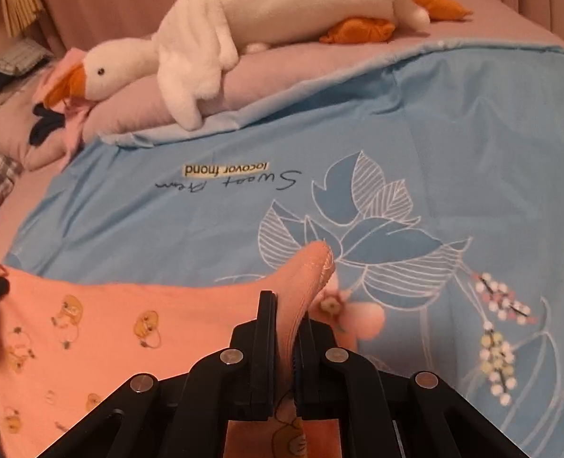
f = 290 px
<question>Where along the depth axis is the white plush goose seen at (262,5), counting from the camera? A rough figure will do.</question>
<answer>That's 36 centimetres.</answer>
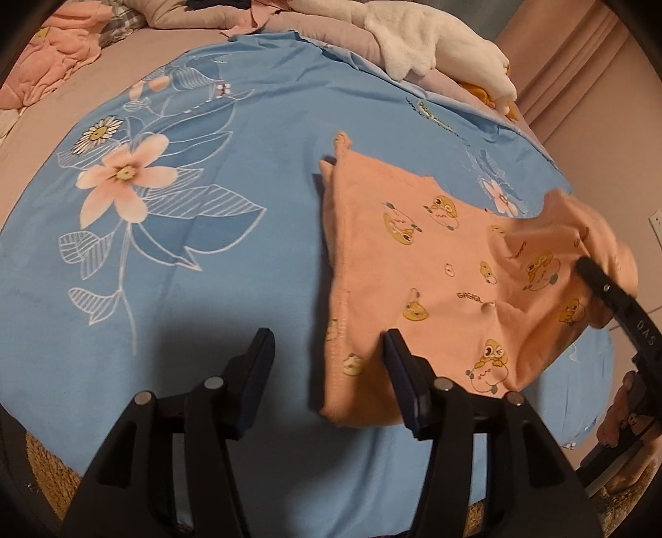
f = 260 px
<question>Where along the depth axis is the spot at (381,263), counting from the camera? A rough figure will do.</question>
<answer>That's 15 centimetres.</answer>
